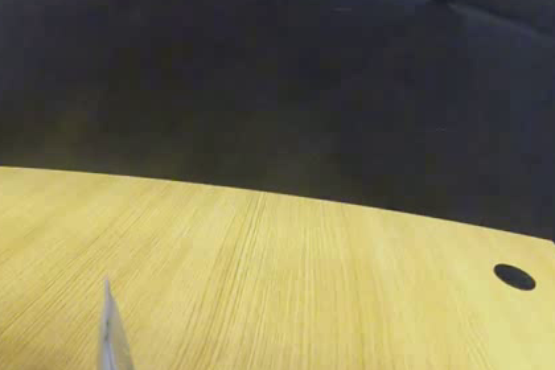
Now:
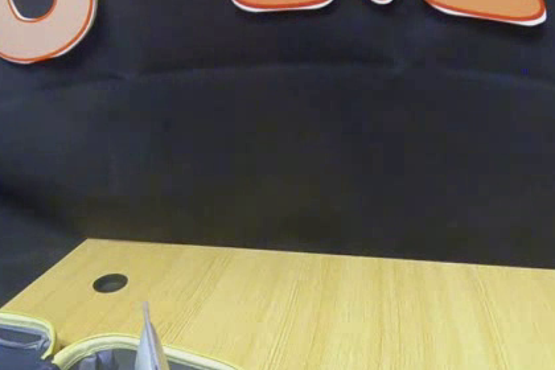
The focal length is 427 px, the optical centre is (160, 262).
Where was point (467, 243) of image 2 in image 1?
[236, 156]
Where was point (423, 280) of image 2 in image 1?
[182, 193]
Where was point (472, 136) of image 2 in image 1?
[222, 33]
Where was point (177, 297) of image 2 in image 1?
out of view
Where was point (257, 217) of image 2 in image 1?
[25, 130]
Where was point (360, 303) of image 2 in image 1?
[95, 206]
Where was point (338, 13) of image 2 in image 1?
out of view
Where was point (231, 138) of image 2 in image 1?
[0, 53]
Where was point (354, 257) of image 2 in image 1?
[122, 173]
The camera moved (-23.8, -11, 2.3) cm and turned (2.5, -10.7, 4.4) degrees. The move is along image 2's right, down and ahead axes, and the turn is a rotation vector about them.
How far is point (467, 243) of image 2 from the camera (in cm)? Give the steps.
In image 1: (236, 156)
Lens distortion: too large to triangulate
Depth ~ 47.0 cm
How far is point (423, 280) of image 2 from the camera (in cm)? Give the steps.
In image 1: (182, 193)
Lens distortion: too large to triangulate
Depth ~ 50.4 cm
